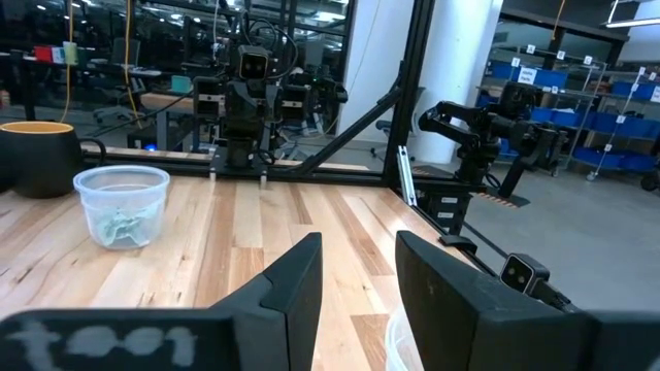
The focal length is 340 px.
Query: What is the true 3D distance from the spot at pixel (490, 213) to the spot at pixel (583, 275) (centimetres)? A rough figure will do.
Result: About 108 cm.
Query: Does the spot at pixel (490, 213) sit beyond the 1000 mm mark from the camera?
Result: Yep.
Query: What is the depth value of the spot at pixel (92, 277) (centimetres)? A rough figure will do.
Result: About 36 cm.
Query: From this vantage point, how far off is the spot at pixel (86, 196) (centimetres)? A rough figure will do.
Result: About 38 cm.
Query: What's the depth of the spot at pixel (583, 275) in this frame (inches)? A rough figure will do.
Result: About 94 in.
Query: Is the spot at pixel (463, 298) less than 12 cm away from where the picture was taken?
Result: Yep.
